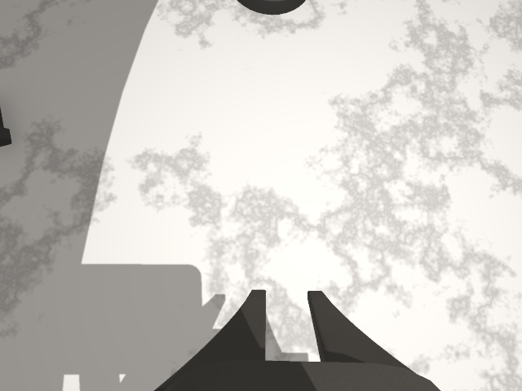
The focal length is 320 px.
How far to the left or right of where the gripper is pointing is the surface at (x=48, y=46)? Left: 21.8 centimeters.
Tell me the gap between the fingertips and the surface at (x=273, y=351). About 13.4 centimeters.
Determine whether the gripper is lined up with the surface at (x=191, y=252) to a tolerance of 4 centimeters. No.
